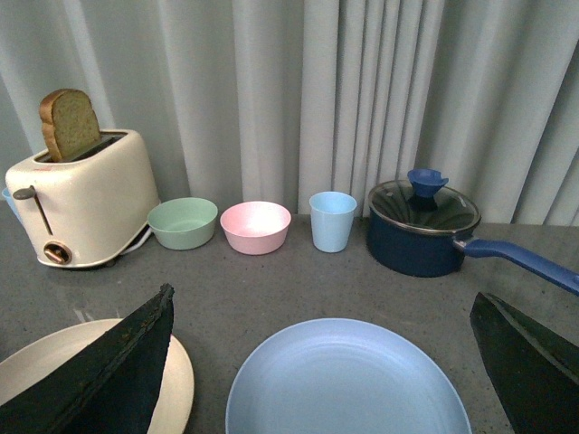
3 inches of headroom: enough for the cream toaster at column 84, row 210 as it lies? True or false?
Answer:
false
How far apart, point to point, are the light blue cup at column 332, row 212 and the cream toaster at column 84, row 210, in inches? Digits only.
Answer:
14.9
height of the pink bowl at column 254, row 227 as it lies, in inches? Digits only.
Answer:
1.7
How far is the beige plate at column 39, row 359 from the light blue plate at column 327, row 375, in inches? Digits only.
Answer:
12.3
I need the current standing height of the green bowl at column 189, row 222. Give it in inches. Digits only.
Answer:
1.6
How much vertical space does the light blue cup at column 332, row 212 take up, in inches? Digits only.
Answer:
3.1
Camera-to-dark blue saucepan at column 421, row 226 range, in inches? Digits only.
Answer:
19.9
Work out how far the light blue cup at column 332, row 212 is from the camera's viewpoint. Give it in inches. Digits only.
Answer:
24.5
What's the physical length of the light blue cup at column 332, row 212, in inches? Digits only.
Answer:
4.1
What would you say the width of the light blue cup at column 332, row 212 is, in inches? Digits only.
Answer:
2.5
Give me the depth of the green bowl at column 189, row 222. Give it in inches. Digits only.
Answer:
26.1
